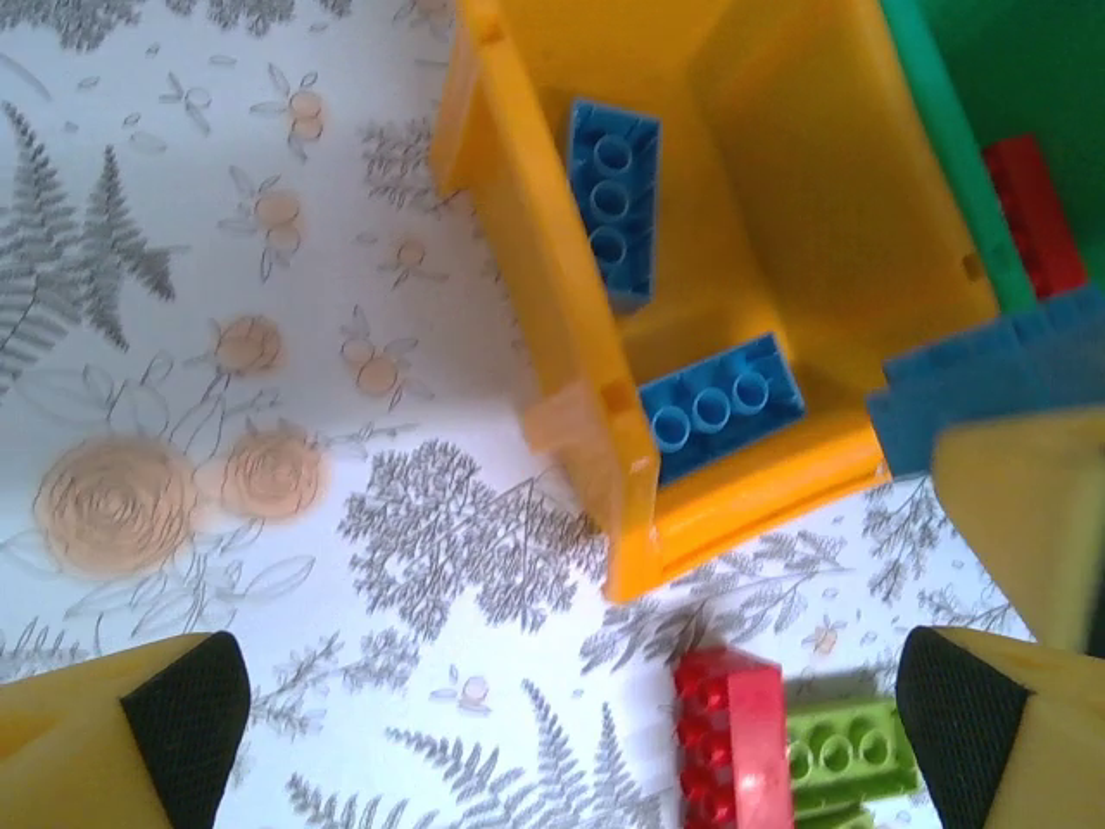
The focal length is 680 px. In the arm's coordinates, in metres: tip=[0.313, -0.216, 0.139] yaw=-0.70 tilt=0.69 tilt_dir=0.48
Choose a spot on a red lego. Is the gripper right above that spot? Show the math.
Red lego: pixel (734, 778)
Where the gripper would land: (451, 593)
Offset right in the picture ≈ 0.079 m
Offset up in the picture ≈ -0.054 m
Picture right, in the arm's axes = (cos(yaw), sin(yaw)) = (cos(-0.70), sin(-0.70)) = (0.765, -0.644)
Picture up, in the arm's axes = (-sin(yaw), cos(yaw)) = (0.644, 0.765)
Move = offset right · picture right + offset up · picture up = 0.079 · (0.765, -0.644) + (-0.054) · (0.644, 0.765) = (0.026, -0.092) m
Goal = tip + move = (0.313, -0.216) + (0.026, -0.092) = (0.339, -0.308) m
Length of the move = √(0.026² + (-0.092)²) = 0.096 m
Lined up (within 0.02 m)? 0.096 ≥ 0.02, so no
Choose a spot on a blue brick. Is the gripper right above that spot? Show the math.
Blue brick: pixel (727, 401)
Where the gripper would land: (451, 593)
Offset right in the picture ≈ 0.084 m
Offset up in the picture ≈ 0.059 m
Picture right, in the arm's axes = (cos(yaw), sin(yaw)) = (cos(-0.70), sin(-0.70)) = (0.765, -0.644)
Picture up, in the arm's axes = (-sin(yaw), cos(yaw)) = (0.644, 0.765)
Move = offset right · picture right + offset up · picture up = 0.084 · (0.765, -0.644) + 0.059 · (0.644, 0.765) = (0.102, -0.009) m
Goal = tip + move = (0.313, -0.216) + (0.102, -0.009) = (0.415, -0.225) m
Length of the move = √(0.102² + (-0.009)²) = 0.102 m
Lined up (within 0.02 m)? 0.102 ≥ 0.02, so no
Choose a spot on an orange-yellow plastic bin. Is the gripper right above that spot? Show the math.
Orange-yellow plastic bin: pixel (812, 225)
Where the gripper would land: (451, 593)
Offset right in the picture ≈ 0.114 m
Offset up in the picture ≈ 0.119 m
Picture right, in the arm's axes = (cos(yaw), sin(yaw)) = (cos(-0.70), sin(-0.70)) = (0.765, -0.644)
Picture up, in the arm's axes = (-sin(yaw), cos(yaw)) = (0.644, 0.765)
Move = offset right · picture right + offset up · picture up = 0.114 · (0.765, -0.644) + 0.119 · (0.644, 0.765) = (0.164, 0.018) m
Goal = tip + move = (0.313, -0.216) + (0.164, 0.018) = (0.477, -0.198) m
Length of the move = √(0.164² + 0.018²) = 0.165 m
Lined up (within 0.02 m)? 0.165 ≥ 0.02, so no
